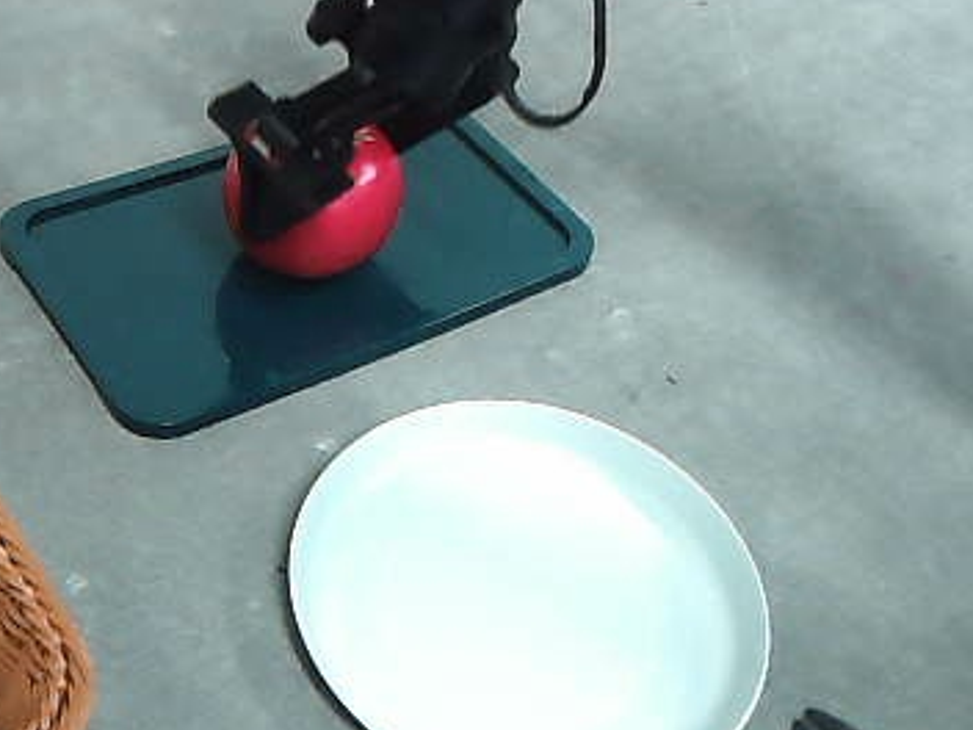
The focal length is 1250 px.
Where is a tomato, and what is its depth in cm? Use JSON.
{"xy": [330, 241], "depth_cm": 57.0}
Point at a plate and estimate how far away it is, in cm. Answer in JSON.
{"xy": [526, 601], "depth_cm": 49.6}
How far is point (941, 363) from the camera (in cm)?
61.2
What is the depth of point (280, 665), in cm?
47.1
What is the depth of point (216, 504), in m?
0.516
